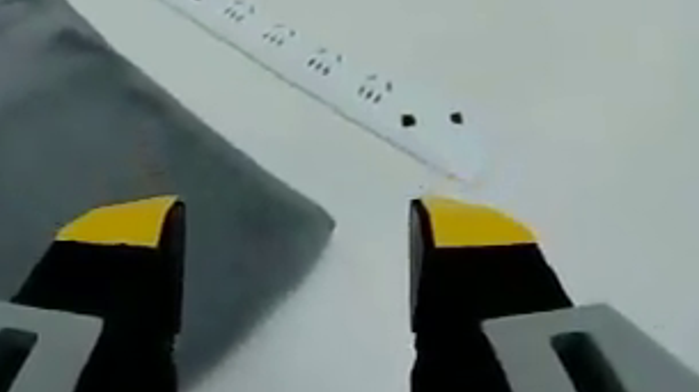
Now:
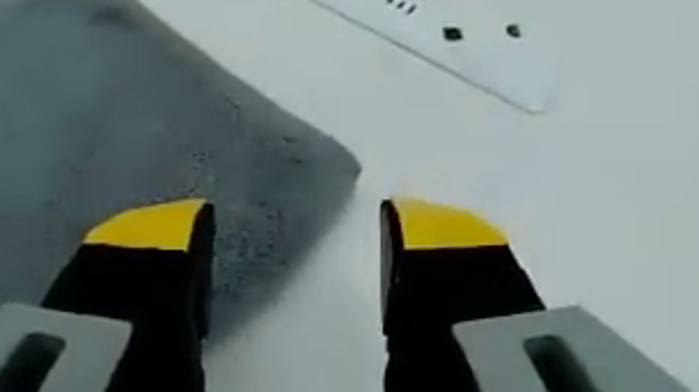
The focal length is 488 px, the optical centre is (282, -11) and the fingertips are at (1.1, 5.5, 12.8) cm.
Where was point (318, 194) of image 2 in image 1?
[299, 246]
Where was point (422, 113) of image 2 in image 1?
[382, 184]
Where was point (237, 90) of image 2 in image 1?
[241, 163]
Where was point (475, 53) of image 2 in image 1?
[425, 137]
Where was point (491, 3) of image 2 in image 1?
[442, 93]
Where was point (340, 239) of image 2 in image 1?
[317, 284]
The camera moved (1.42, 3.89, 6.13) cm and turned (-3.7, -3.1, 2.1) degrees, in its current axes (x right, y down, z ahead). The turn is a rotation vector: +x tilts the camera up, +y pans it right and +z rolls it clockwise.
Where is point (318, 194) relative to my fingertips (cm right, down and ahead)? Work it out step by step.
Match in image 1: (299, 246)
Lens distortion: too large to triangulate
Estimated depth: about 17.3 cm
Right of the camera: about 1.4 cm
Down from the camera: about 7.8 cm
From the fingertips = (right, down, depth) - fingertips = (1.4, 7.8, 17.3) - (1.1, 5.5, 12.8) = (0.3, 2.3, 4.5) cm
Is that point where the fingertips would close? no
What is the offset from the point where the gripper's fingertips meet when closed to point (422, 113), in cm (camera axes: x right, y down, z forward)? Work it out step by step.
Match in image 1: (382, 184)
Lens distortion: too large to triangulate
Estimated depth: about 20.0 cm
Right of the camera: about 6.1 cm
Down from the camera: about 5.4 cm
From the fingertips = (right, down, depth) - fingertips = (6.1, 5.4, 20.0) - (1.1, 5.5, 12.8) = (5.0, -0.1, 7.2) cm
Is that point where the fingertips would close? no
